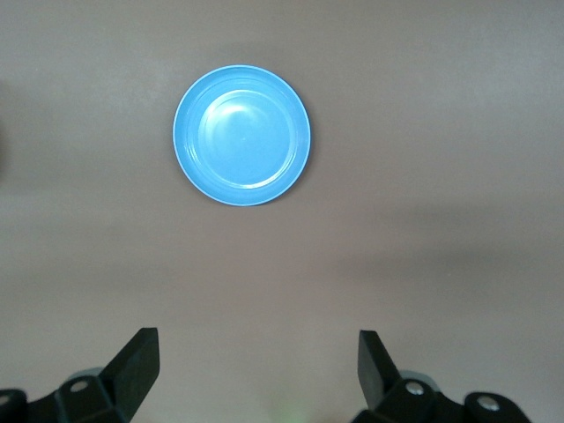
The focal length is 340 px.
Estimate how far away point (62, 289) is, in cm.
58.3
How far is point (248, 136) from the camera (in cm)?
51.1
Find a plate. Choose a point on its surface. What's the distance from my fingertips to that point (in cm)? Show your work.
Where the fingertips would meet: pixel (261, 337), depth ≈ 16.4 cm
Plate: pixel (242, 135), depth ≈ 51.1 cm
Ahead = object depth - fingertip depth = 51.1 - 16.4 = 34.7 cm
Right of the fingertips ≈ -5.1 cm
Down from the fingertips ≈ -17.6 cm
Distance = √(ahead² + right² + down²) = √(34.7² + (-5.1)² + (-17.6)²) = 39.2 cm
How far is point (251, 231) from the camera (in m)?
0.547
